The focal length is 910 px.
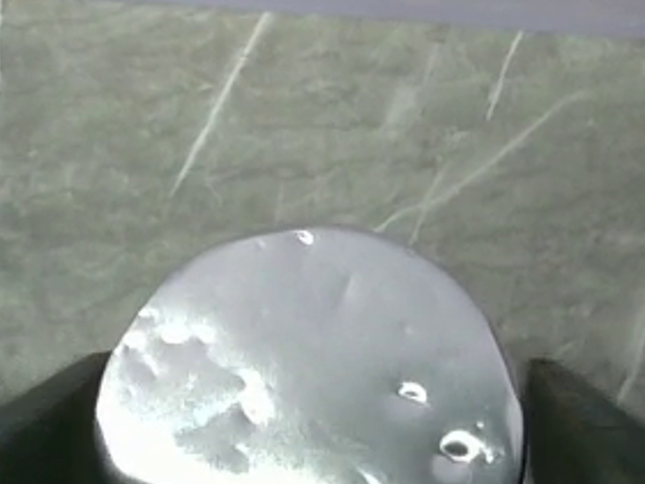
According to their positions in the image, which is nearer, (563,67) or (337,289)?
(337,289)

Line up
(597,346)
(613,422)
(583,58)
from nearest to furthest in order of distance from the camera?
(613,422), (597,346), (583,58)

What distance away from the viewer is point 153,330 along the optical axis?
0.401 ft

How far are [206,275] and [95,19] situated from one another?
0.668ft

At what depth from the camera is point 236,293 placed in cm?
12.3

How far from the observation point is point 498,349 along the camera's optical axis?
0.119 m

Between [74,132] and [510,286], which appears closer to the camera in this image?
[510,286]

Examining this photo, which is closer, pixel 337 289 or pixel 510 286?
pixel 337 289

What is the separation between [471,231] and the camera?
10.74 inches

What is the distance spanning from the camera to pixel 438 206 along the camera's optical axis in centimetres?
27.6

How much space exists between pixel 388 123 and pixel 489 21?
0.046 m

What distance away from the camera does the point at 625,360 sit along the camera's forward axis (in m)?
0.259

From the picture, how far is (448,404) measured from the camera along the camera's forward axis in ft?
0.383

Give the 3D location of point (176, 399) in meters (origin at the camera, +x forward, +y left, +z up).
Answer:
(0.119, 0.019, -0.021)

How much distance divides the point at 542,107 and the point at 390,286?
6.92 inches

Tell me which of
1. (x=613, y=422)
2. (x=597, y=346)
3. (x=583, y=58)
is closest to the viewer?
(x=613, y=422)

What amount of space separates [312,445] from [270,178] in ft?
0.573

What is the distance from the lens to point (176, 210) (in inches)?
11.18

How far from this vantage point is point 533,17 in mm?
284

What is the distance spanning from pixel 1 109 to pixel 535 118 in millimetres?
172

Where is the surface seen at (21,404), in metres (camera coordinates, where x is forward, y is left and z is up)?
(0.117, 0.039, -0.021)

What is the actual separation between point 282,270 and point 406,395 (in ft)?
0.078

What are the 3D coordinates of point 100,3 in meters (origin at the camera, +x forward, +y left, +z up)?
(0.304, 0.074, 0.079)
